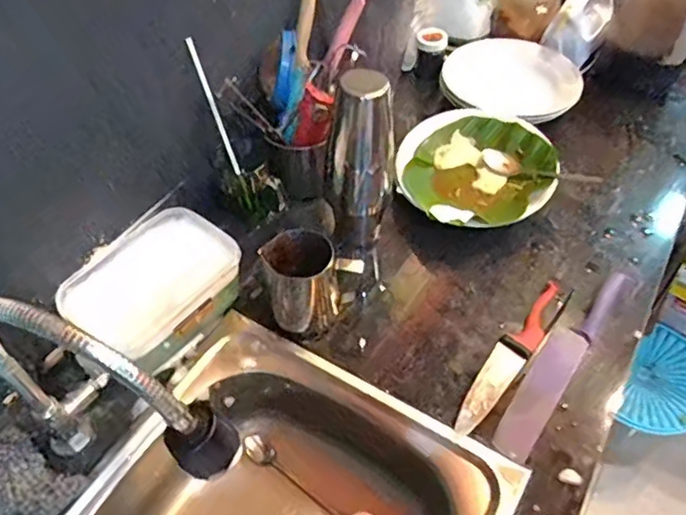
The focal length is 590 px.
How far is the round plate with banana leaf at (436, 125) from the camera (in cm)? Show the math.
Endpoints: (396, 181), (558, 181)
Actual size ≈ 23.8 cm
Size in the image = 558 − 396 = 162 px
Distance from the camera = focal length × actual size ÷ size in the image = 590 × 23.8 ÷ 162 = 86.7 cm
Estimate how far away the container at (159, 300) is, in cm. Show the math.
Endpoints: (96, 337), (224, 230)
Actual size ≈ 20.7 cm
Size in the image = √((224 − 96)² + (337 − 230)²) = 167 px
Distance from the camera = focal length × actual size ÷ size in the image = 590 × 20.7 ÷ 167 = 73.1 cm
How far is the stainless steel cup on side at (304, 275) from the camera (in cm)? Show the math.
Endpoints: (310, 229), (310, 335)
Actual size ≈ 12.9 cm
Size in the image = 335 − 229 = 106 px
Distance from the camera = focal length × actual size ÷ size in the image = 590 × 12.9 ÷ 106 = 71.8 cm
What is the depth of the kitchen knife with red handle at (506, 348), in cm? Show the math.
Endpoints: (559, 285), (454, 430)
Actual size ≈ 21.3 cm
Size in the image = √((559 − 454)² + (430 − 285)²) = 179 px
Distance from the camera = focal length × actual size ÷ size in the image = 590 × 21.3 ÷ 179 = 70.2 cm
